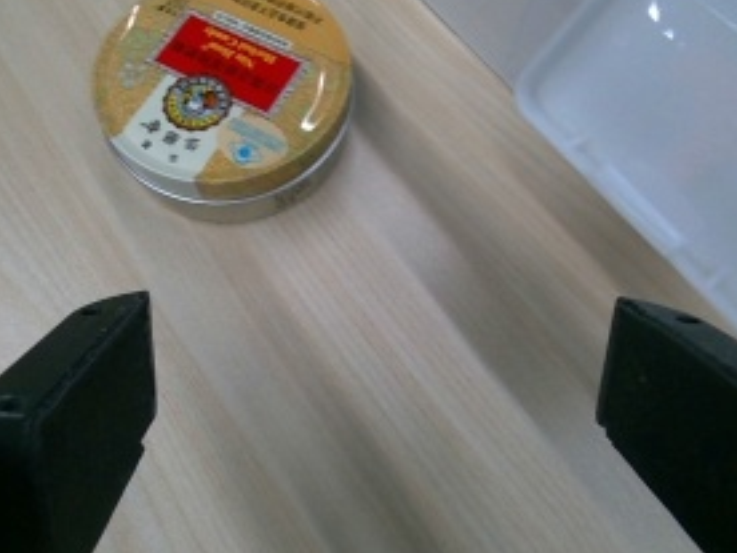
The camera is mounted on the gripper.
Prompt: Camera-to-spot at pixel [588, 132] range? Round it. Tell me briefly.
Response: It's roughly 0.12 m from the lens.

Prompt: What's the depth to the spot at pixel [313, 54]? Round it. Tell me briefly.
Response: Close to 0.16 m.

Prompt: Distance from camera: which is greater, the spot at pixel [36, 260] or the spot at pixel [698, 121]? Tell me briefly.
Response: The more distant is the spot at pixel [36, 260].

Prompt: Please tell me the depth of the spot at pixel [113, 46] as seen from the camera. Round it. Tell me briefly.
Response: 0.15 m from the camera.

Prompt: depth from camera for the spot at pixel [263, 383]
Round it. Tell me briefly.
Response: 0.15 m, roughly.

Prompt: how far is it the spot at pixel [263, 383] to the spot at pixel [113, 46]
Round it. Tell me briefly.
Response: Estimated: 0.10 m.

Prompt: Tell me the distance from the viewpoint to the spot at pixel [735, 295]. Round it. Tell me briefly.
Response: Somewhere near 0.11 m.

